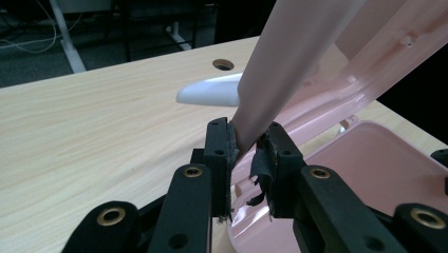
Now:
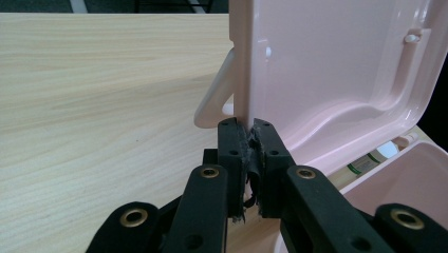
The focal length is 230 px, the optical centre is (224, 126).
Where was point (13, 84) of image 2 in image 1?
[26, 141]
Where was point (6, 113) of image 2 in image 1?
[23, 165]
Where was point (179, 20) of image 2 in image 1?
[159, 62]
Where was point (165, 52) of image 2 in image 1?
[150, 91]
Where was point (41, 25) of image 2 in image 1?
[45, 90]
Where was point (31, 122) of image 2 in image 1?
[43, 169]
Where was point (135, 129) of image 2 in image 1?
[130, 159]
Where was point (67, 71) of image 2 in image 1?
[68, 122]
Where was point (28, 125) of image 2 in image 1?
[41, 172]
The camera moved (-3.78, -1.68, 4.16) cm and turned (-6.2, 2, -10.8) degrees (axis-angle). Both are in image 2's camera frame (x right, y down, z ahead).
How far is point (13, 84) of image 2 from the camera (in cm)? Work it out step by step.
Match in image 1: (26, 141)
Lens distortion: small
Without the rotation = (26, 141) rotated by (6.2, -2, 10.8) degrees = (13, 77)
Parallax in y = 77 − 84 = -7 px, too small to triangulate
Depth ≈ 25.5 cm
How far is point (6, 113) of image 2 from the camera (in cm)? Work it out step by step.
Match in image 1: (23, 165)
Lens distortion: small
Without the rotation = (23, 165) rotated by (6.2, -2, 10.8) degrees = (8, 101)
Parallax in y = 101 − 113 = -12 px
Pixels from centre = 101 − 126 = -25 px
Depth = (focal length × move down − pixels from centre × move ahead) ÷ parallax = (230 × (-1.68) − (-25) × 4.16) ÷ (-12) = (-386.4 − (-104)) ÷ (-12) = -282.4 ÷ (-12) = 23.5 cm
